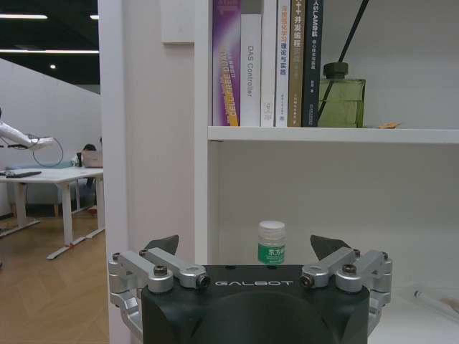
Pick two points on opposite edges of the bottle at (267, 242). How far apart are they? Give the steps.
Actual size ≈ 4.0 cm
Edges: (258, 242), (285, 242)
Apparent size = 285 − 258 = 27 px
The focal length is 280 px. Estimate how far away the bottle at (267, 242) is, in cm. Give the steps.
Distance from the camera = focal length × actual size ÷ apparent size = 280 × 4.0 ÷ 27 = 41.5 cm
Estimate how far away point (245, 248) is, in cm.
64.3
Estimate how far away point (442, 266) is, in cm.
63.7
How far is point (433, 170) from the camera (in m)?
0.615
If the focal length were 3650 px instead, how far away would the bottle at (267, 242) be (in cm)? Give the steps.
Distance from the camera = focal length × actual size ÷ apparent size = 3650 × 4.0 ÷ 27 = 540.7 cm
